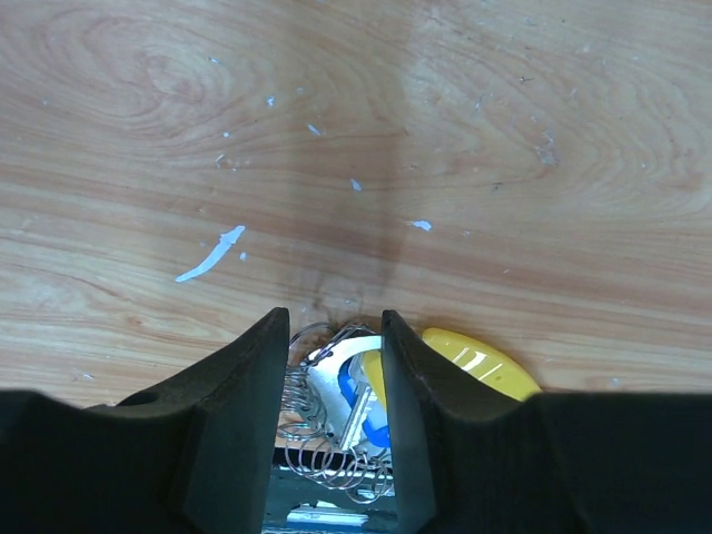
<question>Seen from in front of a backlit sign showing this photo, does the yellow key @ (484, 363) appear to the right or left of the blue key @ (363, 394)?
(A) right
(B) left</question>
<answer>A</answer>
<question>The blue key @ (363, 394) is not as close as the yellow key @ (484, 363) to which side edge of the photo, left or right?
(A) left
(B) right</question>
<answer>B</answer>
